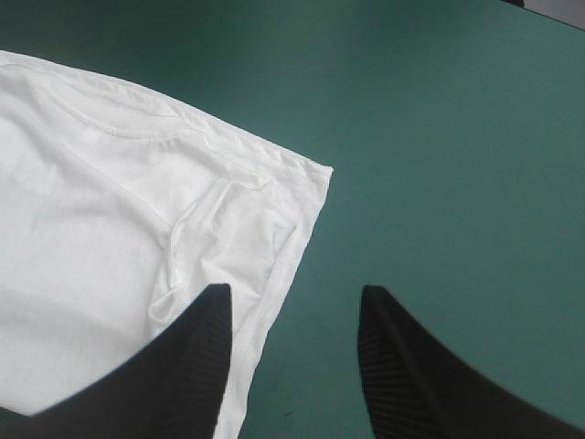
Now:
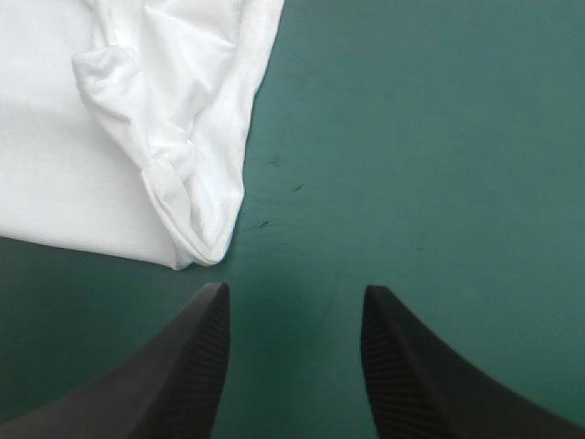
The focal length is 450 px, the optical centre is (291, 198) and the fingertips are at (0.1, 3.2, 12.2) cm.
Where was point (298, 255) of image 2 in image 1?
out of view
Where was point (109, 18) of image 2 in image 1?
[173, 259]
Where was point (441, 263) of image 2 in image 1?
out of view
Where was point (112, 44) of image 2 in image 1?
[173, 285]
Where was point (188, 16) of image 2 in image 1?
[231, 270]
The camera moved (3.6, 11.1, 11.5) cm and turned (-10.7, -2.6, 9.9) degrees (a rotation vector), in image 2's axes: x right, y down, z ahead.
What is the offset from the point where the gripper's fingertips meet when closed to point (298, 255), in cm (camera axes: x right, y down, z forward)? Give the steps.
In image 1: out of view, so can't triangulate
Depth by eye ≈ 28.6 cm
Right of the camera = (x − centre x) × depth / focal length = (298 − 291) × 28.6 / 450 = 0.4 cm
Down from the camera = (y − centre y) × depth / focal length = (255 − 198) × 28.6 / 450 = 3.6 cm
From the fingertips = (right, down, depth) − fingertips = (0.4, 3.6, 28.6) − (0.1, 3.2, 12.2) = (0.3, 0.4, 16.4) cm
If I closed now, would that point be between the fingertips? no
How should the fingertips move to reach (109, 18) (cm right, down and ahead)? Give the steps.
In image 1: (173, 259)
Lens distortion: small
Corrected for the turn = (173, 259) rotated by (10.7, 2.6, -9.9) degrees = (201, 192)
Parallax in y = 192 − 18 = 174 px
Pixels from centre = 192 − 198 = -6 px
Depth = (focal length × move down − pixels from centre × move ahead) / parallax = (450 × 11.1 − (-6) × 11.5) / 174 = (4995 − (-69)) / 174 = 5064 / 174 = 29.1 cm
Right of the camera ≈ -11.7 cm
Down from the camera ≈ -11.5 cm
From the fingertips = (right, down, depth) − fingertips = (-11.7, -11.5, 29.1) − (0.1, 3.2, 12.2) = (-11.8, -14.7, 16.9) cm
If I closed now, would that point be between the fingertips? no
